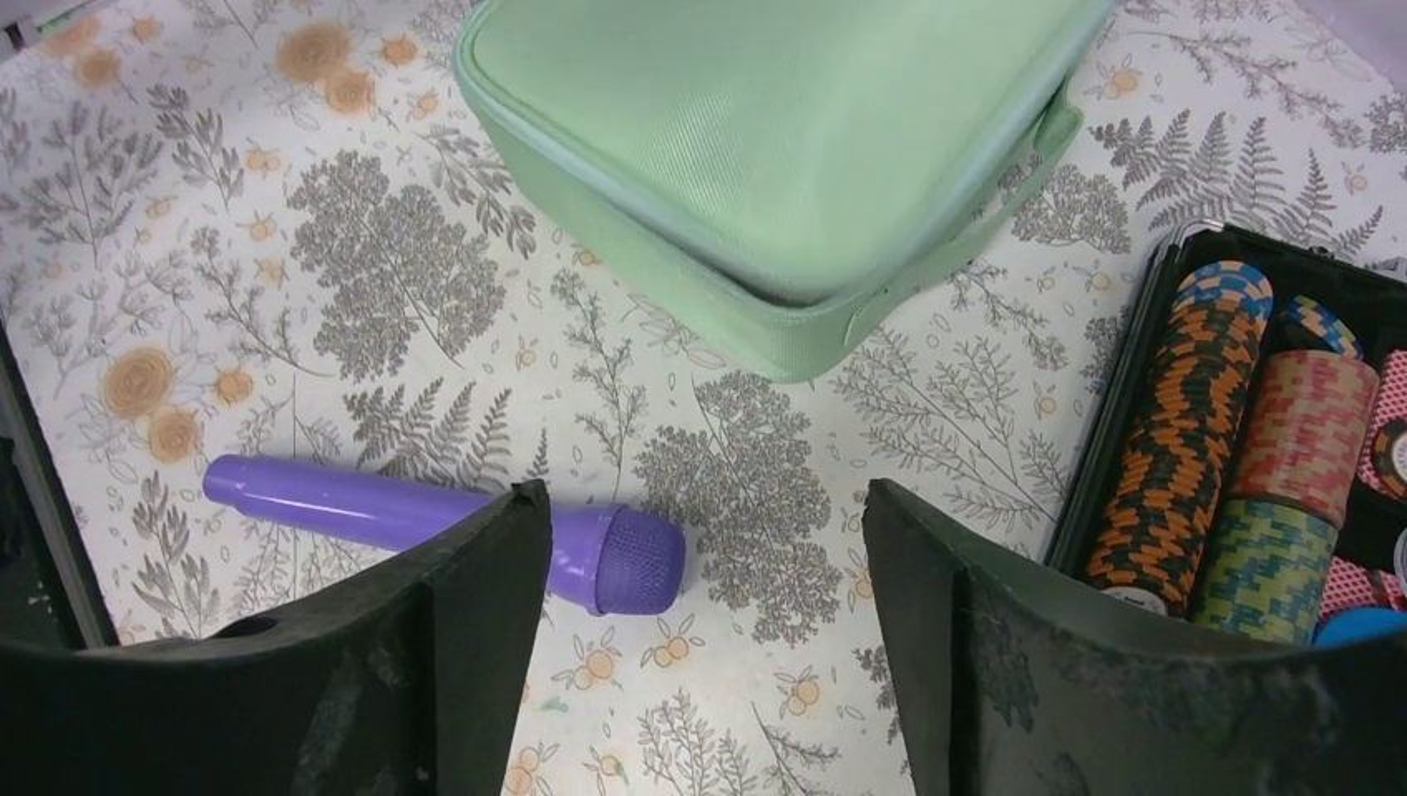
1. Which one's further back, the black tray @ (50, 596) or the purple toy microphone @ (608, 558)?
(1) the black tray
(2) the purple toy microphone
1
